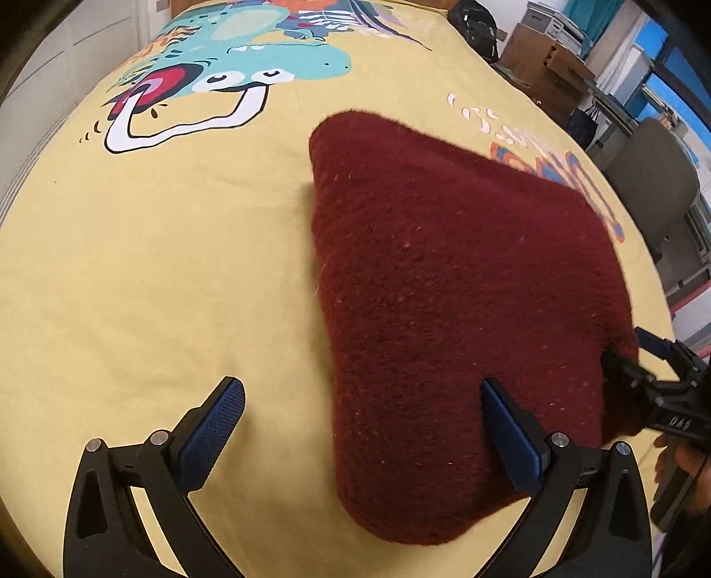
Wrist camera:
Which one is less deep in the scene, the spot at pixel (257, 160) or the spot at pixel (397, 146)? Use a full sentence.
Weighing the spot at pixel (257, 160) against the spot at pixel (397, 146) for camera distance, the nearer is the spot at pixel (397, 146).

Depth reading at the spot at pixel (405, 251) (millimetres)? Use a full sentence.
The distance from the camera to the spot at pixel (405, 251) is 114 millimetres.

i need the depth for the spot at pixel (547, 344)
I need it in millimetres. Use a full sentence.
The estimated depth of the spot at pixel (547, 344) from the camera is 116 millimetres.

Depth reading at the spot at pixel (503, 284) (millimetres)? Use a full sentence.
The camera is separated from the spot at pixel (503, 284) by 118 millimetres.

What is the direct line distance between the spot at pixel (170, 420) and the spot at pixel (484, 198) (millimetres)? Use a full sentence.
The actual distance between the spot at pixel (170, 420) and the spot at pixel (484, 198) is close to 223 millimetres.

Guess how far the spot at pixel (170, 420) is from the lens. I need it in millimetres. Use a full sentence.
The camera sees the spot at pixel (170, 420) at a depth of 127 millimetres.

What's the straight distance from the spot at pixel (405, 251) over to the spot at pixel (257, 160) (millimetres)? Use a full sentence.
Going straight from the spot at pixel (405, 251) to the spot at pixel (257, 160) covers 182 millimetres.

